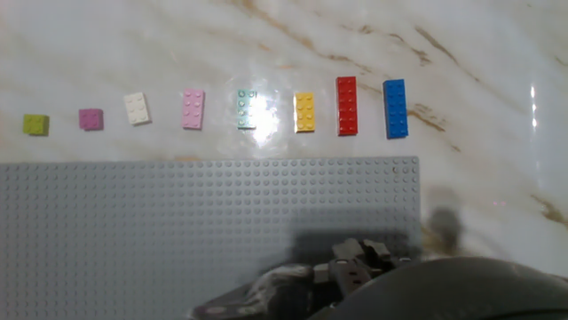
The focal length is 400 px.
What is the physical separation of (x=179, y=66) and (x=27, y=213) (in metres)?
0.175

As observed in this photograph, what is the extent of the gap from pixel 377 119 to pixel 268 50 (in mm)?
111

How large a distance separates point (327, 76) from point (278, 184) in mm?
102

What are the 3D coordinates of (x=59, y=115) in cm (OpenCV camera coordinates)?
(-19.3, -4.0, 33.8)

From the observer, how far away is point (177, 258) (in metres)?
0.335

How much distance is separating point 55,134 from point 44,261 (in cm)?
10.5

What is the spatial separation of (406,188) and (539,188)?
117 mm

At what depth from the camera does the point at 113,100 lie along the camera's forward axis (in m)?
0.340

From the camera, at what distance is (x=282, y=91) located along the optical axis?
0.345 m

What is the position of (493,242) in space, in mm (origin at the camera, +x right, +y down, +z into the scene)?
(175, 68, 345)

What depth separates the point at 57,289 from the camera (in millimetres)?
332

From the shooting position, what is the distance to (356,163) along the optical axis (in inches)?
13.50

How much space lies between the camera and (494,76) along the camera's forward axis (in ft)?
1.151

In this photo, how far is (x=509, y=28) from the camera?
35.3 centimetres

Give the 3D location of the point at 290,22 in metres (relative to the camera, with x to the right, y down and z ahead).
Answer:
(0.001, -0.121, 0.347)

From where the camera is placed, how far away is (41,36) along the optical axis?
340 mm

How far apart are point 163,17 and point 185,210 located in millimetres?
165

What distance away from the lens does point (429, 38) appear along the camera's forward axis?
0.350 meters
